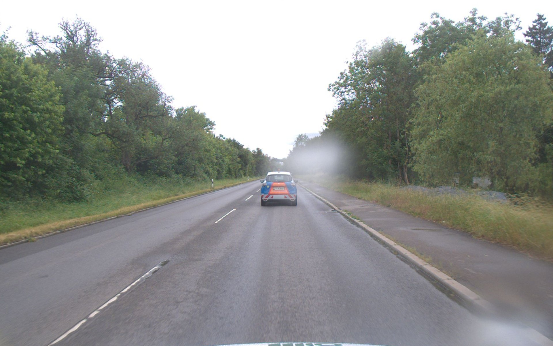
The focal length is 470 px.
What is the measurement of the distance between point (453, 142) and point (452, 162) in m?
0.75

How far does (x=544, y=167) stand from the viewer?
18.1 metres

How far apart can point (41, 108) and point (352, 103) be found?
92.4ft

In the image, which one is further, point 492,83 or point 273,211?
point 273,211

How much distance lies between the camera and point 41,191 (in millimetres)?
20451

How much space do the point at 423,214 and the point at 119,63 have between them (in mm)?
21365

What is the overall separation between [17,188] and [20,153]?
2283 millimetres

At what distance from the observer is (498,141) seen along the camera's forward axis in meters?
16.6

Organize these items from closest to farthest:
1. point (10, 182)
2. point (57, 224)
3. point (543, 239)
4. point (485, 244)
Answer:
point (543, 239), point (485, 244), point (57, 224), point (10, 182)

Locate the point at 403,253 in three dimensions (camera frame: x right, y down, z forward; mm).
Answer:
(2273, 1473, 8617)

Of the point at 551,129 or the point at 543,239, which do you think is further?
the point at 551,129

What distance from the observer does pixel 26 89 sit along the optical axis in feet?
59.5

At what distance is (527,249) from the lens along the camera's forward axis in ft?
27.1

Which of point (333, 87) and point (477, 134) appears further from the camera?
point (333, 87)

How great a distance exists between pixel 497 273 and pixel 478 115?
1093 centimetres

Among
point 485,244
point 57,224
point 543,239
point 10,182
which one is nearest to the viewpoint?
point 543,239

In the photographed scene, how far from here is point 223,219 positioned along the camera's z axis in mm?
15139

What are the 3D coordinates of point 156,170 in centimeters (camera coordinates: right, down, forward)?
(-1152, 6, 4291)

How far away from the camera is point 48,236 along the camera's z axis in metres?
12.5

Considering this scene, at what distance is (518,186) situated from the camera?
1761 centimetres

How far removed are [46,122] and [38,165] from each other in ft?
6.82

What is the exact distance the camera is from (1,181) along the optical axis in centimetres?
1955

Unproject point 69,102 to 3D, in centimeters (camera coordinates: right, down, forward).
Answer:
(-1131, -346, 2489)
